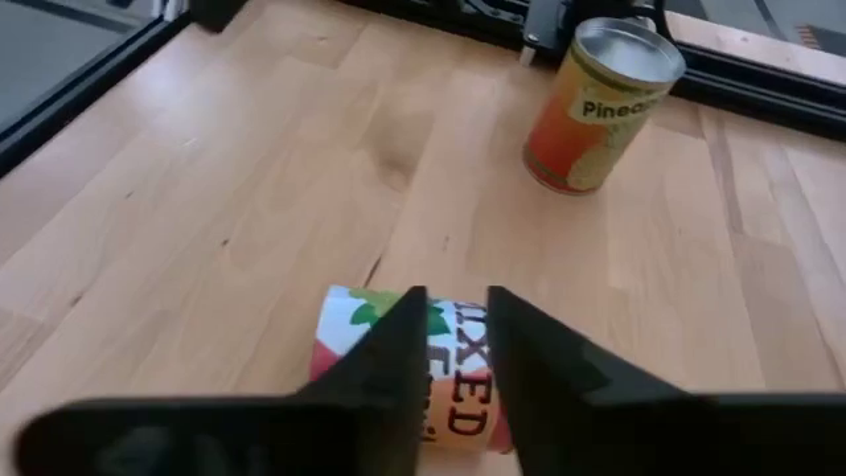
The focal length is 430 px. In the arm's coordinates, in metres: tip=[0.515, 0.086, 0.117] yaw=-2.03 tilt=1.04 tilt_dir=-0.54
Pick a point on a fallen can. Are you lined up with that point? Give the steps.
Fallen can: pixel (467, 376)
Spot straight below the gripper: (410, 436)
Error right in the picture ≈ 0.015 m
Error up in the picture ≈ 0.006 m
Picture right, in the arm's axes = (cos(yaw), sin(yaw)) = (cos(-2.03), sin(-2.03)) = (-0.443, -0.896)
Picture up, in the arm's axes = (-sin(yaw), cos(yaw)) = (0.896, -0.443)
Move = error right × picture right + error up × picture up = 0.015 × (-0.443, -0.896) + 0.006 × (0.896, -0.443) = (-0.001, -0.016) m
New position = tip + move = (0.515, 0.086) + (-0.001, -0.016) = (0.514, 0.070) m
Distance to move = √((-0.001)² + (-0.016)²) = 0.016 m
Lined up (within 0.02 m)? 0.016 < 0.02, so yes
